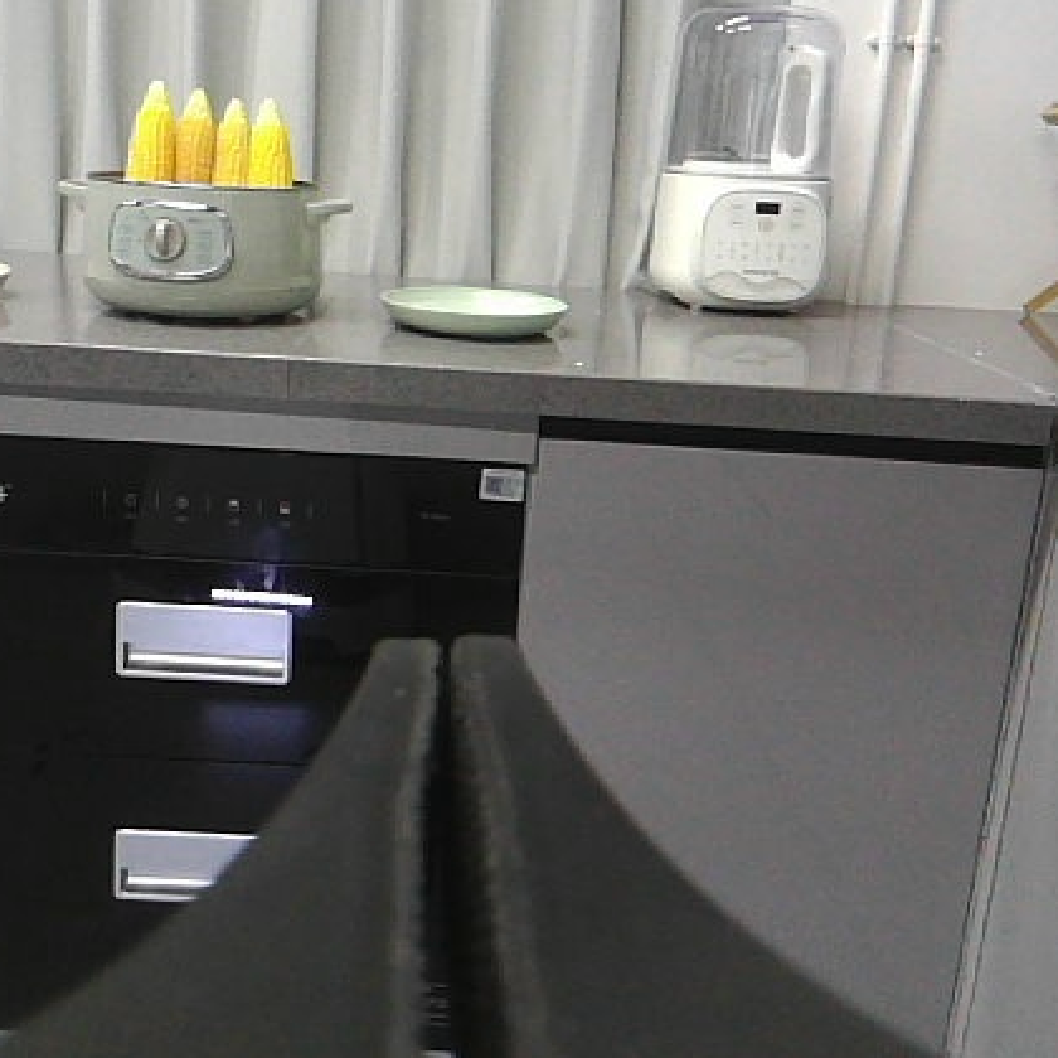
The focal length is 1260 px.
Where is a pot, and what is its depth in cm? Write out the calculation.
Location: (175, 250)
Edge pixels: (83, 242), (317, 254)
Apparent size = sqrt((317 - 83)**2 + (254 - 242)**2) = 234 px
Actual size ~ 22.8 cm
Depth = focal length * actual size / apparent size = 1260 * 22.8 / 234 = 122.8 cm
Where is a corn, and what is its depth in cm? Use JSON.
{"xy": [268, 142], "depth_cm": 133.4}
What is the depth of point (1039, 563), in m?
1.147
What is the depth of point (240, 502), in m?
1.158
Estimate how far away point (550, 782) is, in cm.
9.1
